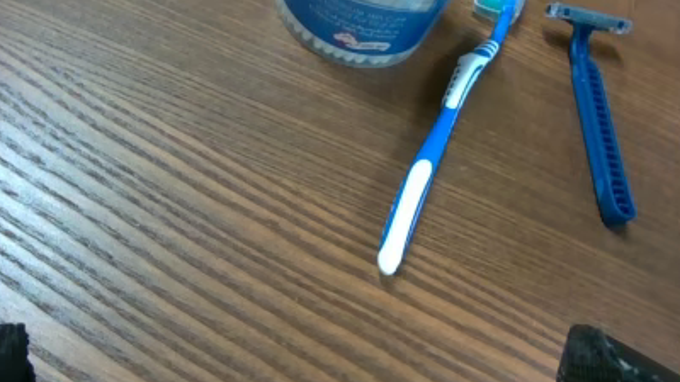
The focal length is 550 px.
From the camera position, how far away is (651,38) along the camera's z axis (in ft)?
1.032

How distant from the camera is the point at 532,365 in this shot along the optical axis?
0.691 feet

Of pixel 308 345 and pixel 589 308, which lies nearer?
pixel 308 345

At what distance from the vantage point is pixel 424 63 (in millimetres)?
259

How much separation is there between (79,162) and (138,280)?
0.050 meters

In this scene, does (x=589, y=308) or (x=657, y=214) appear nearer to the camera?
(x=589, y=308)

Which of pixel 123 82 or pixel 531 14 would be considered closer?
pixel 123 82

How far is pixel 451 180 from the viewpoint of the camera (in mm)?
235

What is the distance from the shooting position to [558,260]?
233 mm

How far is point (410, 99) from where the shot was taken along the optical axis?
0.248 m

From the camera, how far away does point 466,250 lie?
22.3 cm

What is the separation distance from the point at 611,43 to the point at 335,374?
0.768 ft

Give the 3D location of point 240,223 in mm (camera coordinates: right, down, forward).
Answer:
(-37, 12, 202)

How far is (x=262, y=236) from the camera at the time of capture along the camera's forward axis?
202mm

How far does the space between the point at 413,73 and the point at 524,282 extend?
102mm

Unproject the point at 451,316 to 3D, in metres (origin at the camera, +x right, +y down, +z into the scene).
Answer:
(0.041, 0.046, 0.209)

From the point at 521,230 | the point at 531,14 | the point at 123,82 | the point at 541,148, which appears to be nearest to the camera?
the point at 123,82

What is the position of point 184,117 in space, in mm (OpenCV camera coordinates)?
(-61, -29, 213)

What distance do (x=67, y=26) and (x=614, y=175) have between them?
24.3 centimetres

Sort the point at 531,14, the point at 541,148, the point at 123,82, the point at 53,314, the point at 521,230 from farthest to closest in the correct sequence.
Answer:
1. the point at 531,14
2. the point at 541,148
3. the point at 521,230
4. the point at 123,82
5. the point at 53,314

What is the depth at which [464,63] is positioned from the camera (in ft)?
0.822

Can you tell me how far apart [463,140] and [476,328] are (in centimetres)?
8.1
